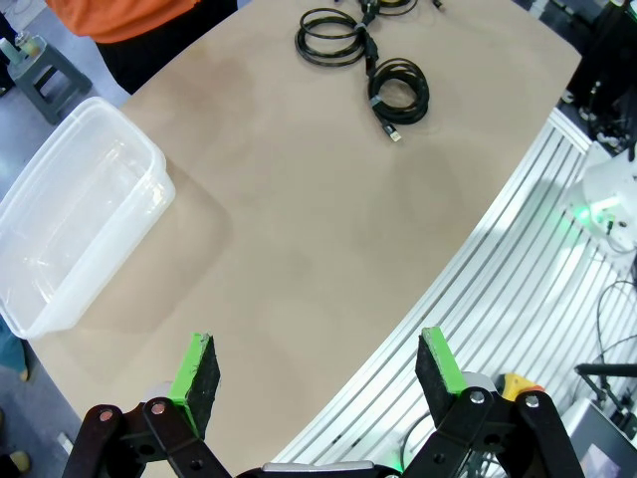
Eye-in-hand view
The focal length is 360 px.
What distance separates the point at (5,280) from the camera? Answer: 41.3 cm.
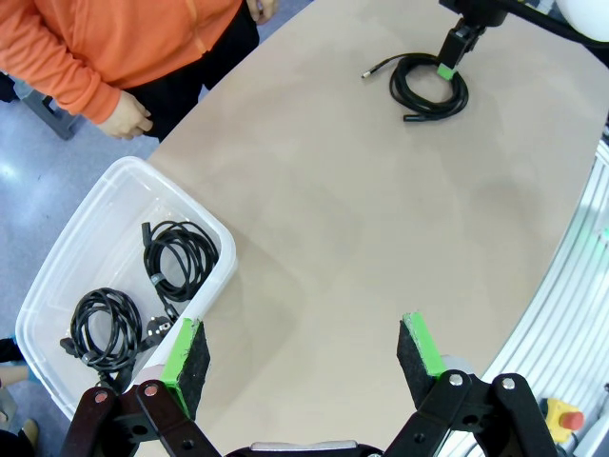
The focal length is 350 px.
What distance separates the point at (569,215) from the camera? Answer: 44.1 cm.
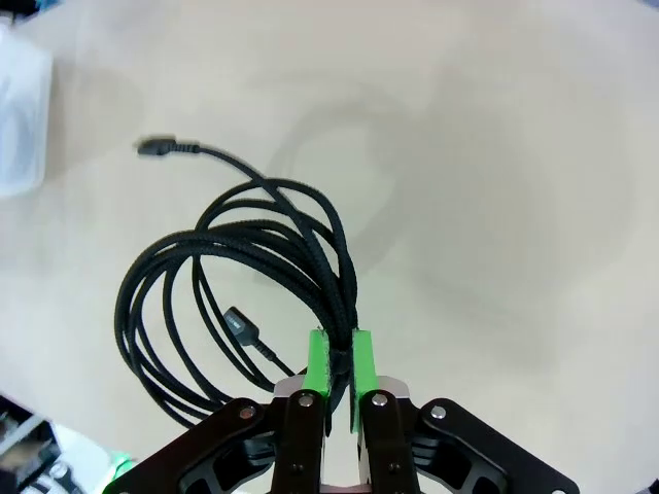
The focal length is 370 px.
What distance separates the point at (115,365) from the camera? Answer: 38.2 cm.
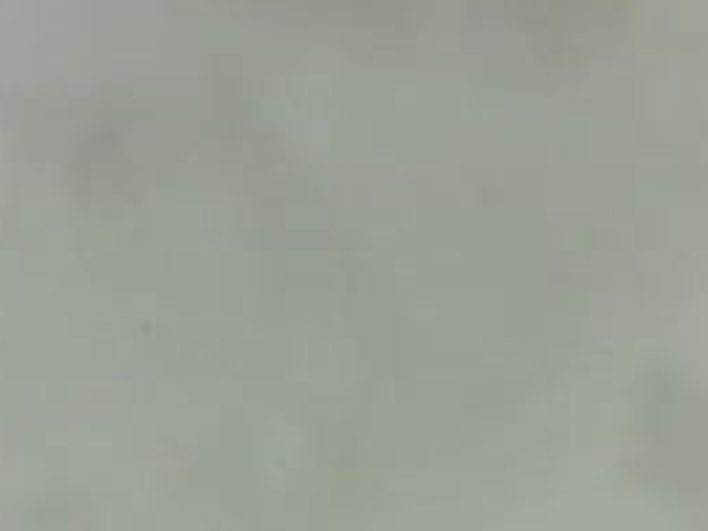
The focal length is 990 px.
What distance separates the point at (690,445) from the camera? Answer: 31.3 cm.
